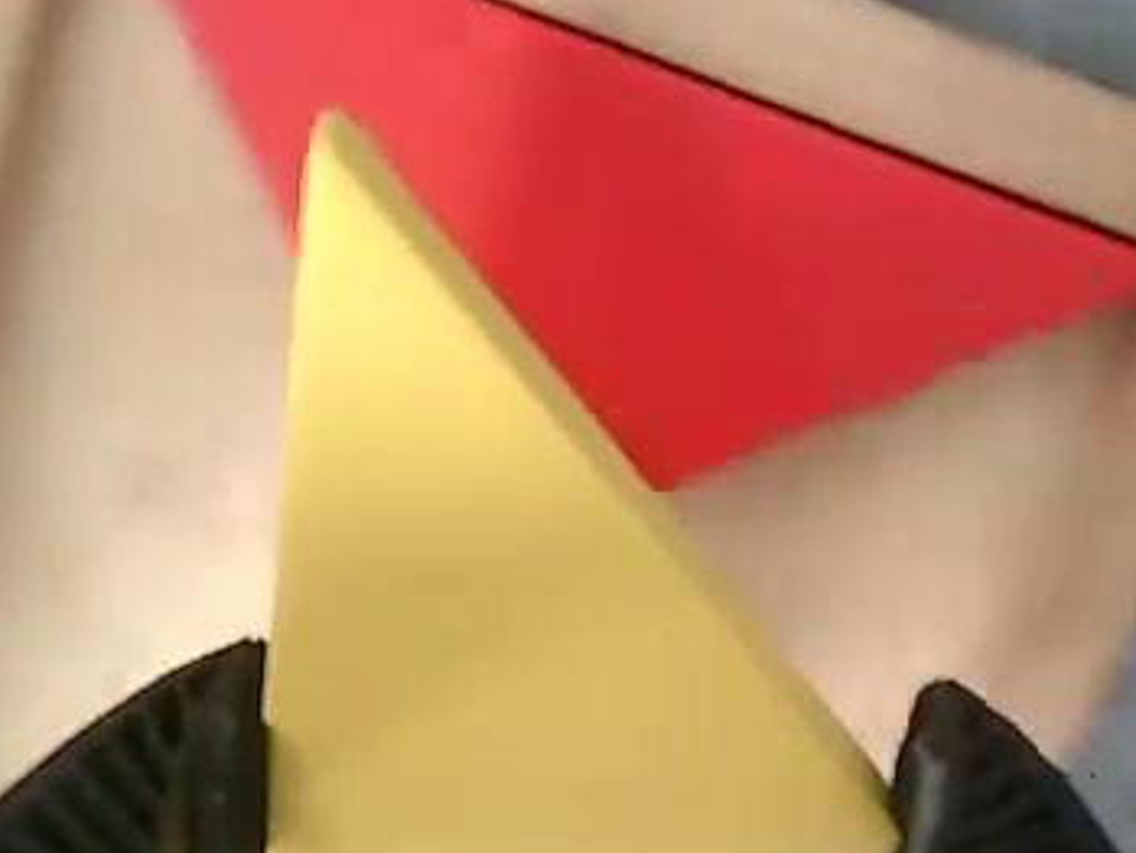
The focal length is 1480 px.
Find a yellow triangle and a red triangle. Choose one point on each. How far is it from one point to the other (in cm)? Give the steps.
Yellow triangle: at (554, 773), depth: about 11.0 cm
Red triangle: at (734, 271), depth: about 13.2 cm
Gap in the image plane: about 4.4 cm
Depth gap = 13.2 - 11.0 = 2.2 cm
Total distance = sqrt(gap in the image plane^2 + depth gap^2) = sqrt(4.4^2 + 2.2^2) = 4.9 cm
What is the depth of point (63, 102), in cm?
13.7
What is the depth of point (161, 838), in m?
0.100
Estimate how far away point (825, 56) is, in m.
0.127
